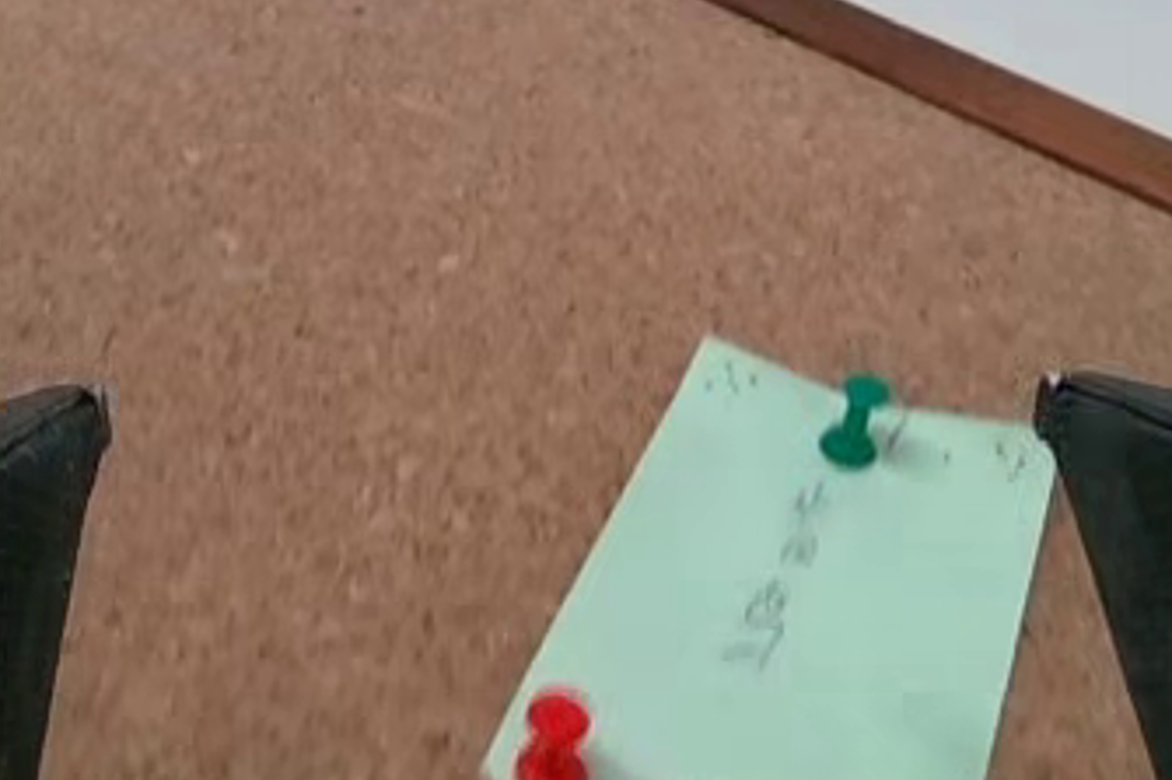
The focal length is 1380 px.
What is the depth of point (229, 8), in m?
0.281
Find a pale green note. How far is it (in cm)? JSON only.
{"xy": [785, 631], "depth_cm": 16.6}
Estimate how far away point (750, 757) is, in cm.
15.3
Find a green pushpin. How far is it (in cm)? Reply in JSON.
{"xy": [848, 442], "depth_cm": 18.6}
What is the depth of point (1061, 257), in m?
0.222
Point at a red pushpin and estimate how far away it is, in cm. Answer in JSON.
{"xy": [551, 774], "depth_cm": 14.9}
